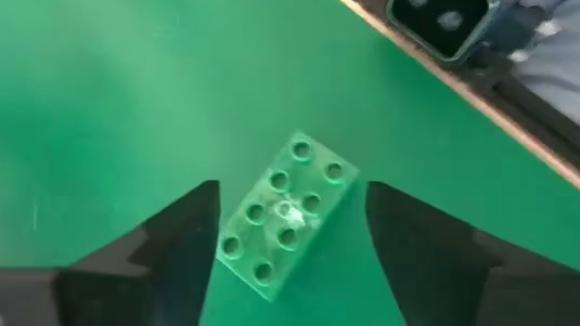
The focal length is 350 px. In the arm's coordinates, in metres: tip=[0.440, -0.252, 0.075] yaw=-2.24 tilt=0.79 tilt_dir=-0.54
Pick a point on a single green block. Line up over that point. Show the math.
Single green block: at (285, 214)
Going straight down, the gripper lands at: (298, 216)
Error right in the image ≈ -0.005 m
Error up in the image ≈ 0.001 m
Image right, in the arm's axes = (cos(yaw), sin(yaw)) = (cos(-2.24), sin(-2.24)) = (-0.620, -0.784)
Image up, in the arm's axes = (-sin(yaw), cos(yaw)) = (0.784, -0.620)
Move = error right × image right + error up × image up = -0.005 × (-0.620, -0.784) + 0.001 × (0.784, -0.620) = (0.004, 0.003) m
Goal = tip + move = (0.440, -0.252) + (0.004, 0.003) = (0.444, -0.249) m
Length of the move = √(0.004² + 0.003²) = 0.005 m
Lined up already (within 0.02 m)? 0.005 < 0.02, so yes
